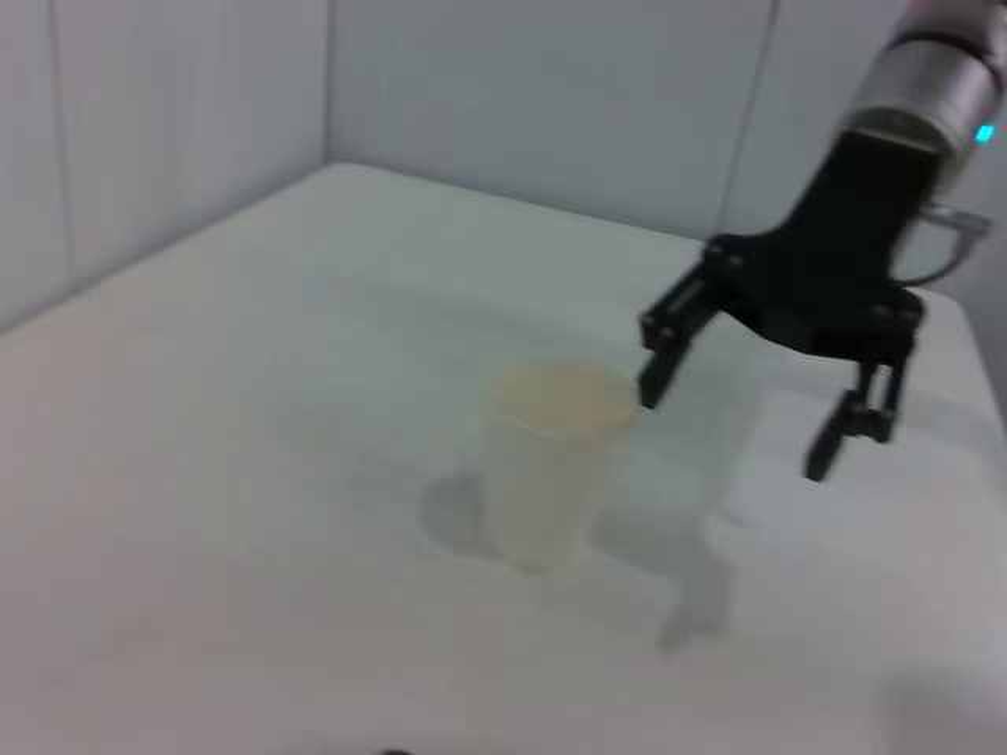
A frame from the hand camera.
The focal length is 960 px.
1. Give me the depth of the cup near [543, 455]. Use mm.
About 409 millimetres.
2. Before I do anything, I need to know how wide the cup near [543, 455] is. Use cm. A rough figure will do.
About 6 centimetres.
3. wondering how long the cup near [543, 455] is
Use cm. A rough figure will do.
About 10 centimetres.
